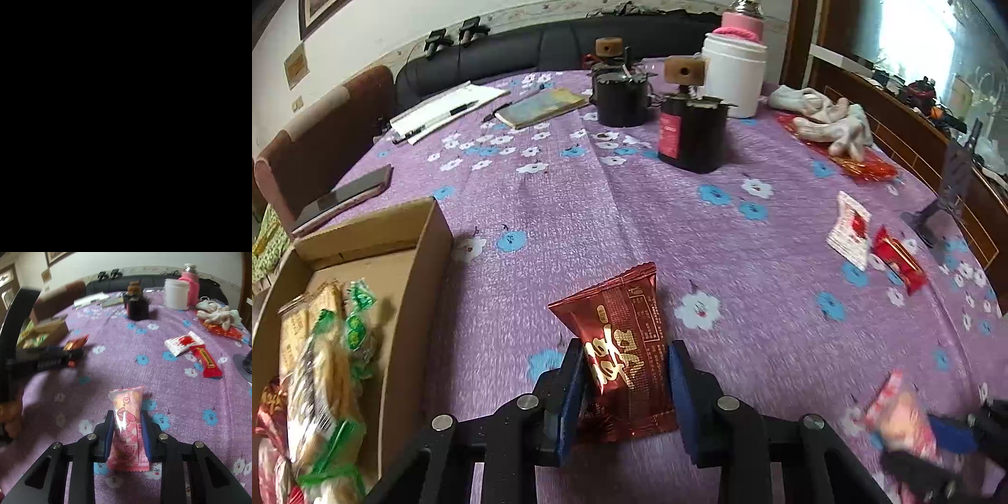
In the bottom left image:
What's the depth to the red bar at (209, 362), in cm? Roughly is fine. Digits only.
14

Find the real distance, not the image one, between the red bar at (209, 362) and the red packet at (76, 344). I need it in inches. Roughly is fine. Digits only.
9

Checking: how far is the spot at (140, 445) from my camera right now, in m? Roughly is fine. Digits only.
0.10

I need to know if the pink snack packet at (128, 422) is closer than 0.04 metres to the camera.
No

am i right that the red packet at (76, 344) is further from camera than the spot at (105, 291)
No

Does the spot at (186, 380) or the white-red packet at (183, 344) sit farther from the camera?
white-red packet at (183, 344)

